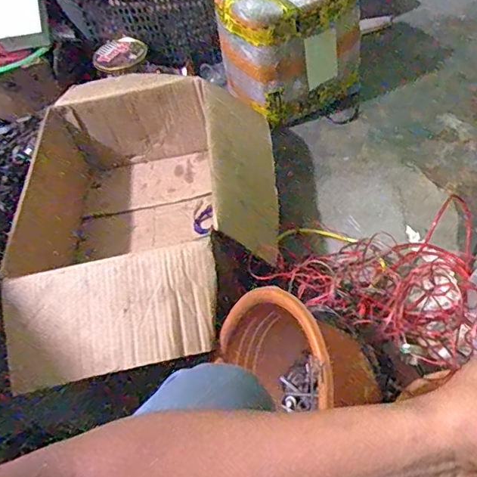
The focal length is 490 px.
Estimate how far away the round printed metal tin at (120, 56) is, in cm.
140.3
